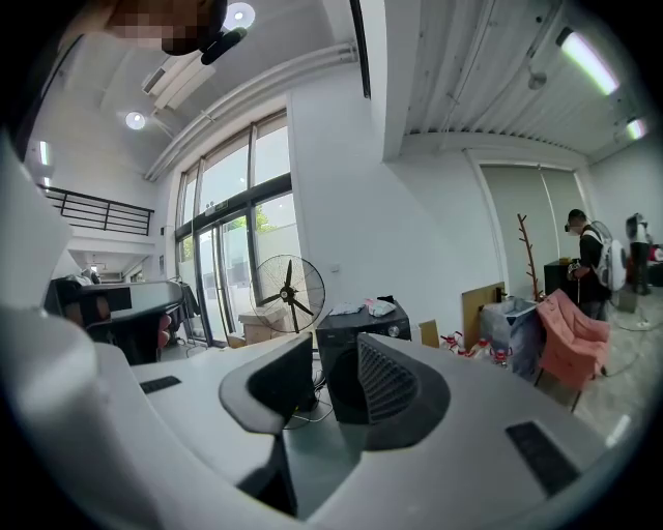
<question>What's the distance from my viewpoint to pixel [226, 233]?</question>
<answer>Close to 3.01m.</answer>
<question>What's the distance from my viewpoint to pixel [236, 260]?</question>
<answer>Close to 2.89m.</answer>
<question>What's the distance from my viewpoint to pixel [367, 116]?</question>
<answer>Close to 1.93m.</answer>
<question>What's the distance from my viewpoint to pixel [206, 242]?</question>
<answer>Close to 3.17m.</answer>
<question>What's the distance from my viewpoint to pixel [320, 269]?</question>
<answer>Close to 2.06m.</answer>
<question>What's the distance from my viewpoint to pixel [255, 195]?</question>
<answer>Close to 2.73m.</answer>
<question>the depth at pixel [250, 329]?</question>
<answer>It's 2.04m away.</answer>
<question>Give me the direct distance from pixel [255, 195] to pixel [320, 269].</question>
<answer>Approximately 2.04m.</answer>
